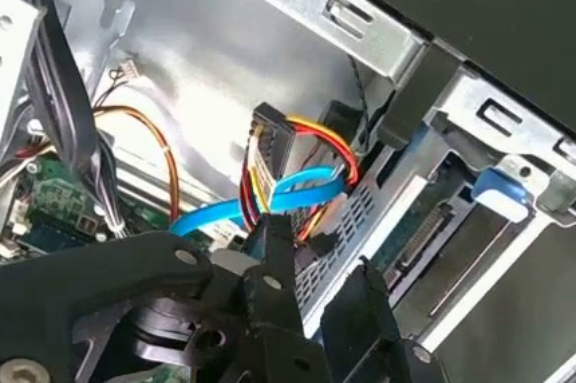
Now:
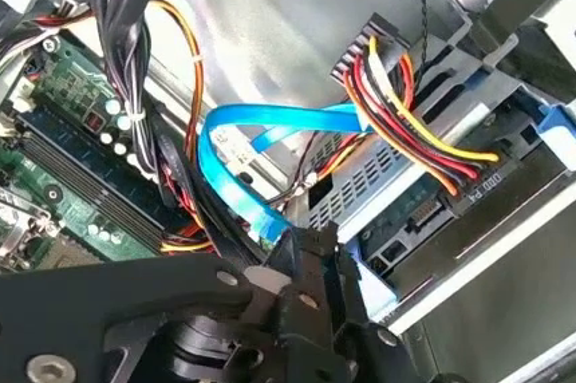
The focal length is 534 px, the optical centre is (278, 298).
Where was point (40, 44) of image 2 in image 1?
[25, 170]
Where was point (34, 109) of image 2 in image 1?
[31, 228]
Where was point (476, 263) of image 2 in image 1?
[451, 316]
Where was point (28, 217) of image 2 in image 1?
hidden
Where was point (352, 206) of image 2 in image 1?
[325, 282]
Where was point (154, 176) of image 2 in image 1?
hidden
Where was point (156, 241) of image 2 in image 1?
hidden
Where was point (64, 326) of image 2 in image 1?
on the gripper
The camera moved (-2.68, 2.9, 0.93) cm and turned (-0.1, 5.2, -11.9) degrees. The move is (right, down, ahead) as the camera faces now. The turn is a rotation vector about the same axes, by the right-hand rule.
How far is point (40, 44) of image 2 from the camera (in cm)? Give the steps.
Match in image 1: (25, 170)
Lens distortion: small
With the camera's turn undone = (25, 170) rotated by (0.1, -5.2, 11.9) degrees = (-3, 106)
Disparity in y = 106 - 44 = 62 px
Pixels from centre = 106 - 298 = -192 px
Depth = (focal length · move down - pixels from centre · move ahead) / disparity = (534 · 2.9 - (-192) · 0.93) / 62 = (1548.6 - (-178.56)) / 62 = 1727.16 / 62 = 27.9 cm
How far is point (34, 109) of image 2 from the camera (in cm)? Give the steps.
Match in image 1: (31, 228)
Lens distortion: small
With the camera's turn undone = (31, 228) rotated by (0.1, -5.2, 11.9) degrees = (-9, 167)
Disparity in y = 167 - 109 = 58 px
Pixels from centre = 167 - 298 = -131 px
Depth = (focal length · move down - pixels from centre · move ahead) / disparity = (534 · 2.9 - (-131) · 0.93) / 58 = (1548.6 - (-121.83)) / 58 = 1670.43 / 58 = 28.8 cm
